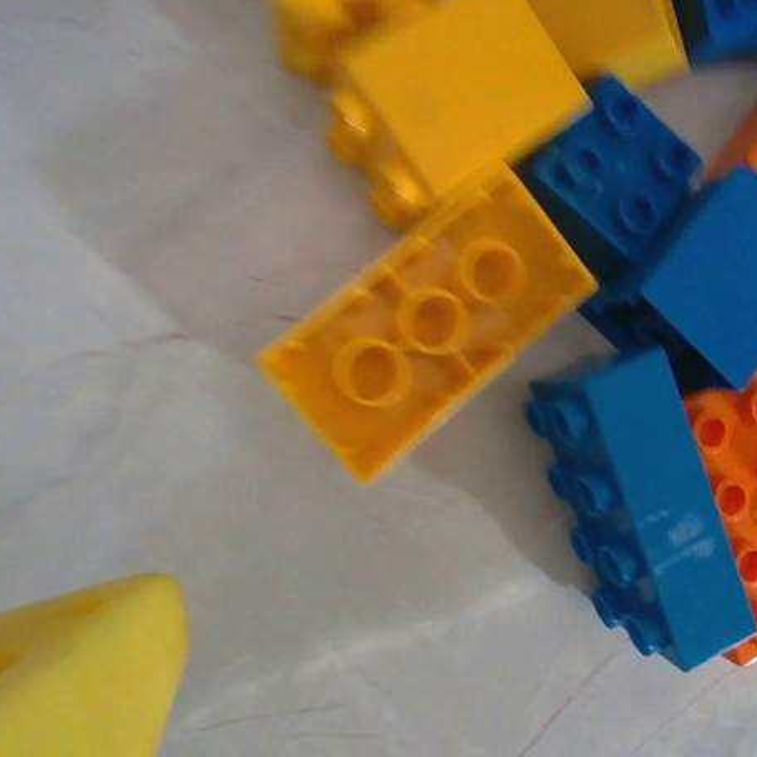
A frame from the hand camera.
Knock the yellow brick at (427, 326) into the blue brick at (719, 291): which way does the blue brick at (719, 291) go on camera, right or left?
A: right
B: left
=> A
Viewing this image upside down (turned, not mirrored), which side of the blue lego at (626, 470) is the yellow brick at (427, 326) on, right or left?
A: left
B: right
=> B
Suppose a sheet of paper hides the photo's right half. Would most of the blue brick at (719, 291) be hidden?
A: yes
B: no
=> A
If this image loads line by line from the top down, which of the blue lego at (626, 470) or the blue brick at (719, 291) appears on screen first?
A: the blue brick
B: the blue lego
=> A
